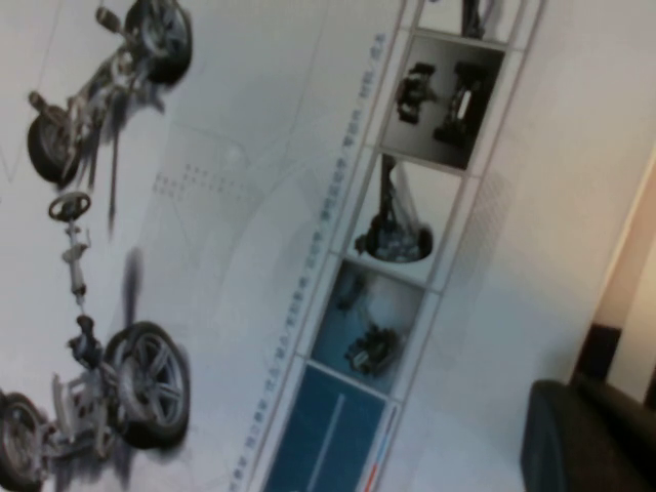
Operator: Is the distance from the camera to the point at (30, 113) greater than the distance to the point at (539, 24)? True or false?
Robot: True
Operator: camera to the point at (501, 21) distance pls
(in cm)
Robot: Roughly 14.9 cm.
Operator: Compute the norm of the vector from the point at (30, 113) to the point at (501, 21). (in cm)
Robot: They're about 15.9 cm apart.
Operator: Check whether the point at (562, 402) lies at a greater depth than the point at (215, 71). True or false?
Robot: False
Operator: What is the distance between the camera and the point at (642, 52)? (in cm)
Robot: Around 13.6 cm.
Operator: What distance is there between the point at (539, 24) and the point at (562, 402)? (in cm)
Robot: Straight line: 9.0 cm.
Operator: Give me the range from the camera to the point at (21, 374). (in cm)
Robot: Its depth is about 21.3 cm.
